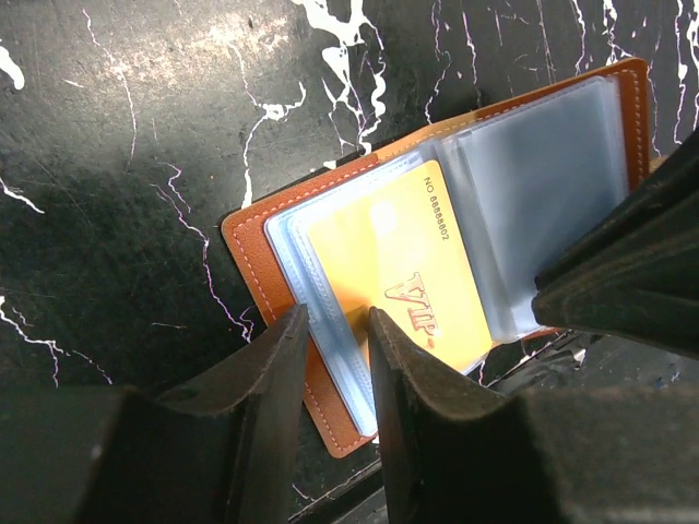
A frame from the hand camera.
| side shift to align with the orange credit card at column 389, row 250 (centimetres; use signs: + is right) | 1.9 |
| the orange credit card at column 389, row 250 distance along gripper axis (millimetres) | 19 |
